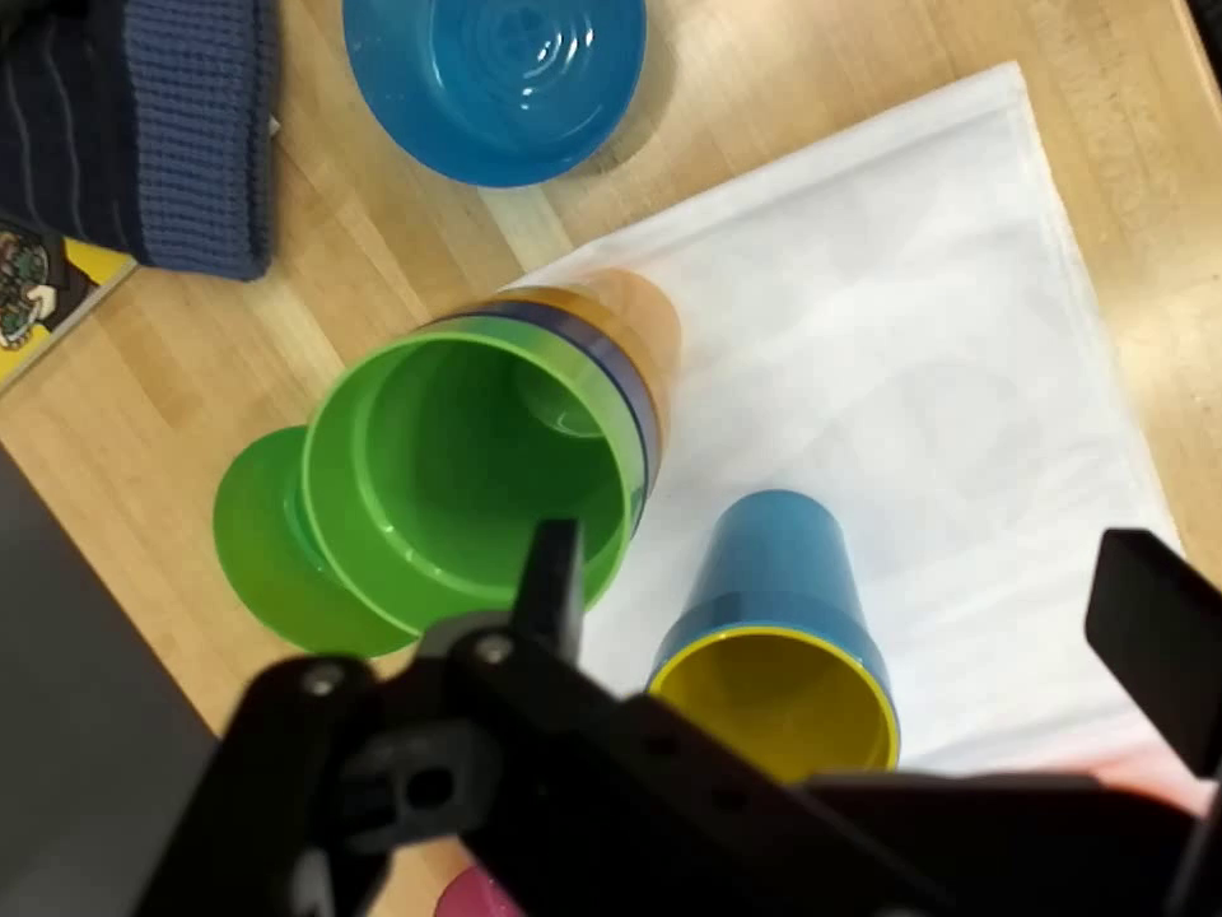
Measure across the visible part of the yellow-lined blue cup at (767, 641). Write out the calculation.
Actual span ~ 7.5 cm
Edge pixels: (654, 665), (863, 622)
Apparent span = sqrt((863 - 654)**2 + (665 - 622)**2) = 213 px
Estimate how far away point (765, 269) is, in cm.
41.5
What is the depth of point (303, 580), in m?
0.488
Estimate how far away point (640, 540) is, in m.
0.465
